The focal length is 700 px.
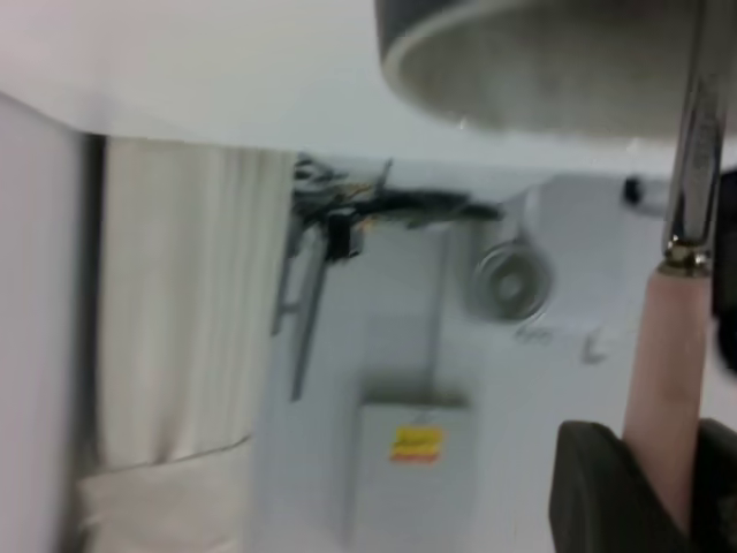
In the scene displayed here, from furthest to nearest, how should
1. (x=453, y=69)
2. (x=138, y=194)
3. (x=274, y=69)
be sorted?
(x=138, y=194), (x=274, y=69), (x=453, y=69)

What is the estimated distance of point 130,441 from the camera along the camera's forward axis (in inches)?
28.02

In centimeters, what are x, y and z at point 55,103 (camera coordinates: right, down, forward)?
(-23.2, -13.6, 53.5)

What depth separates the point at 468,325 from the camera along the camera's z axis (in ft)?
9.777

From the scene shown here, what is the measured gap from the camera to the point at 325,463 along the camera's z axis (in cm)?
308.5

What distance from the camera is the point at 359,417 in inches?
120.02

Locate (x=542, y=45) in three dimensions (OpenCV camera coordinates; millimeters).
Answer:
(31, -41, 121)

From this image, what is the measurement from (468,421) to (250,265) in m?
2.427

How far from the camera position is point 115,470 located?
2.349ft

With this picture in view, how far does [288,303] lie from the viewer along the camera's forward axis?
206.9 cm

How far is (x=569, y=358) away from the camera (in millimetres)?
2959

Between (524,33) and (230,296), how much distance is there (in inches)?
25.31

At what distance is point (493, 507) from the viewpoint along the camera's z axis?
305.7 cm

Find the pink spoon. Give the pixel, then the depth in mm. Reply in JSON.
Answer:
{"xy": [668, 369], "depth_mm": 112}

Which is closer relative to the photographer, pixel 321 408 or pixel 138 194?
pixel 138 194

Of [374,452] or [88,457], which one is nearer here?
[88,457]

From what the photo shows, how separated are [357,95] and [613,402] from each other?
280.8 cm
